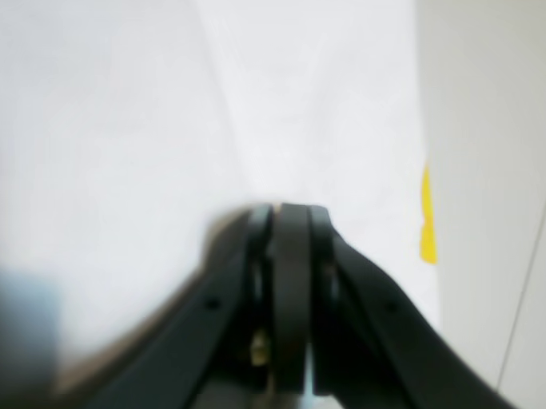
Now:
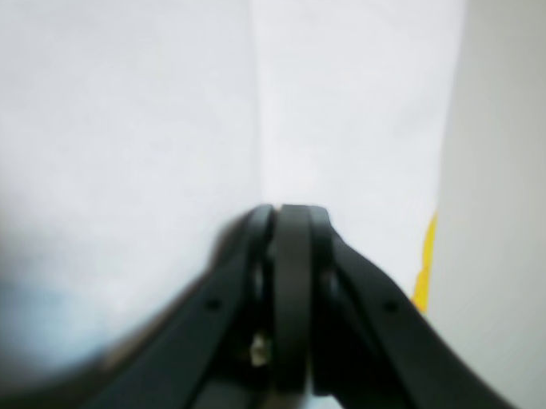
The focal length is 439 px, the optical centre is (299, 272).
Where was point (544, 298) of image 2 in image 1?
out of view
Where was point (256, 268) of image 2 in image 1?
on the gripper
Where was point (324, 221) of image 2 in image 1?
on the gripper
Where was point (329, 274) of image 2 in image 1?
on the gripper
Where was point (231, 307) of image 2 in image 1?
on the gripper
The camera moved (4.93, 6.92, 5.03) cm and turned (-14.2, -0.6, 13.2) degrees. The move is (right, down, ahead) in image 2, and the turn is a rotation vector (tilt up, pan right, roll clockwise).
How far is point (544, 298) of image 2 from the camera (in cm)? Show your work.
In image 1: out of view, so can't triangulate
Depth by eye ≈ 19.8 cm
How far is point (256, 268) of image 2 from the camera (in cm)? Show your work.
In image 1: it moves with the camera, so can't triangulate
Depth by eye ≈ 9.4 cm
